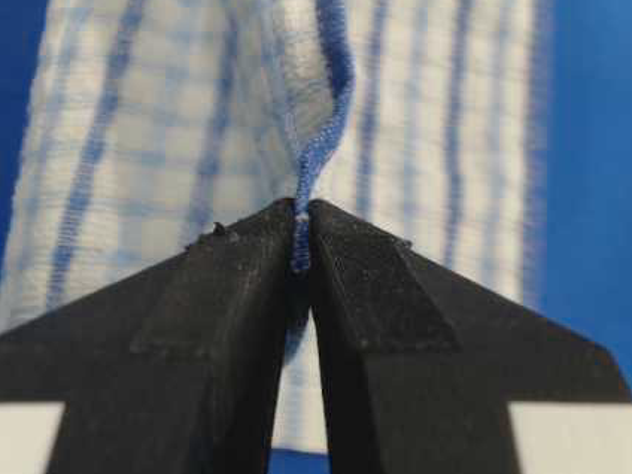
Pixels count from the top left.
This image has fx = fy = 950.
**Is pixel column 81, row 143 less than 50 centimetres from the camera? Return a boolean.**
true

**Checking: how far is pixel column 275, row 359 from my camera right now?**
Depth: 14.1 centimetres.

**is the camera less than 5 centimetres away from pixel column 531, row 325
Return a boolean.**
false

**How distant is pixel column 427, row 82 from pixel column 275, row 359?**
Approximately 16.5 centimetres.

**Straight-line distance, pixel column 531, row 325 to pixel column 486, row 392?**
About 1.7 centimetres.

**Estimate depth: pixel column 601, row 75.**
The depth is 31.2 centimetres.

